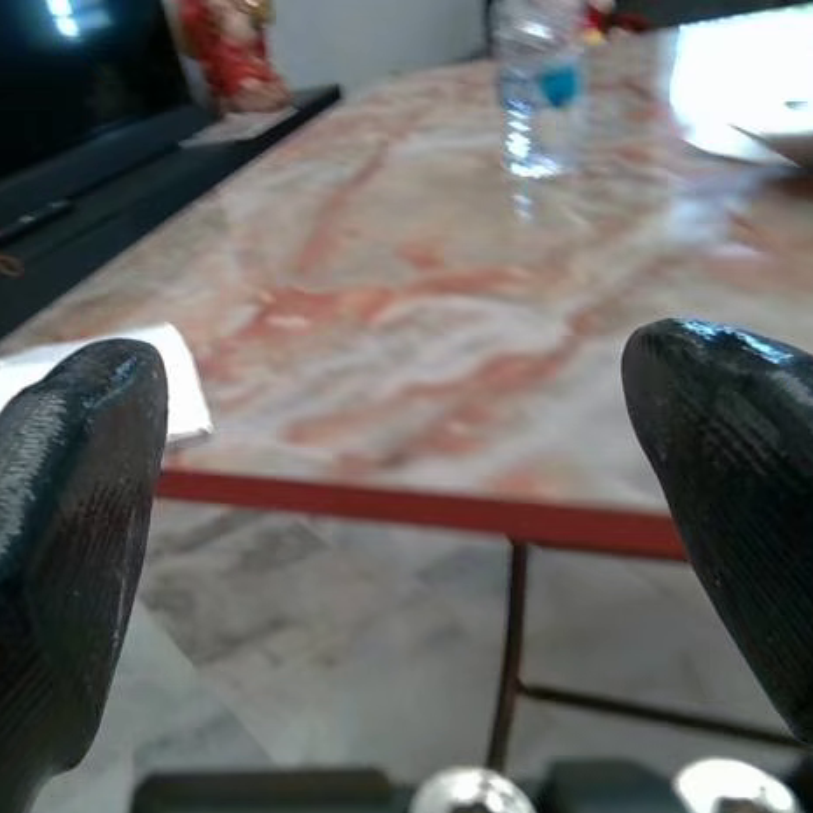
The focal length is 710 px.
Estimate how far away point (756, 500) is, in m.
0.07
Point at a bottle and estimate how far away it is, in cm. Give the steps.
Position in the image: (535, 34)
Endpoints: (499, 89), (581, 89)
Size in pixels = 581 - 499 = 82 px
Real size ≈ 4.9 cm
Distance = focal length × real size / size in pixels = 710 × 4.9 / 82 = 42.4 cm
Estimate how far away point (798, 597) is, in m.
0.07
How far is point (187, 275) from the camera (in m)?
0.45
